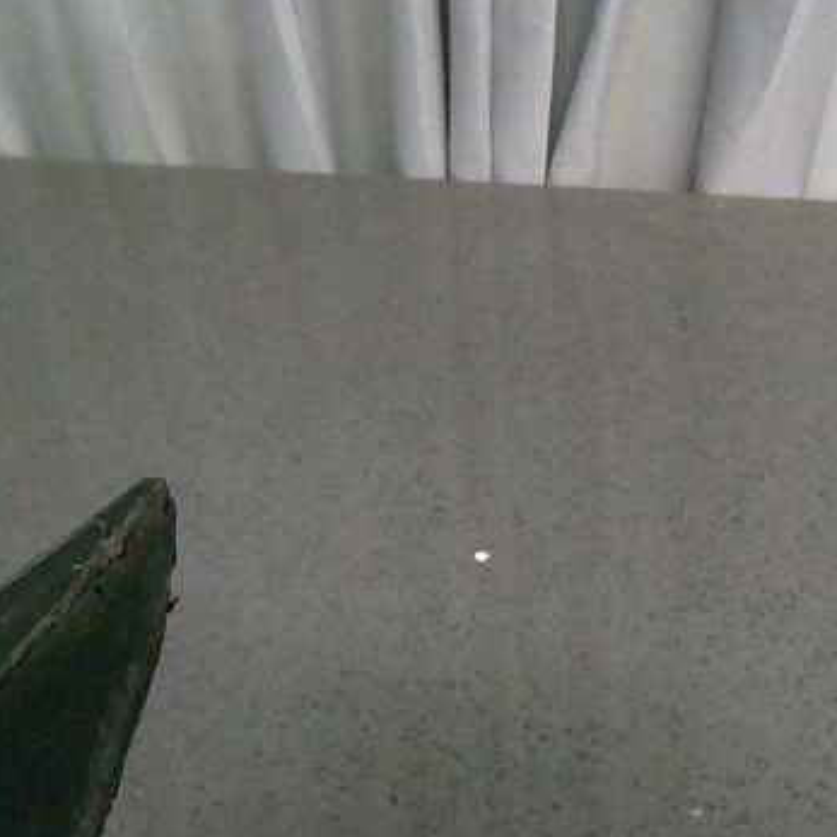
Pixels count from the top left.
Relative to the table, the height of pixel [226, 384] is 0 mm.
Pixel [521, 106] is 63 mm above the table.
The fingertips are 231 mm off the table.
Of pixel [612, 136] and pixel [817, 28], pixel [612, 136] is lower.
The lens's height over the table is 304 mm.
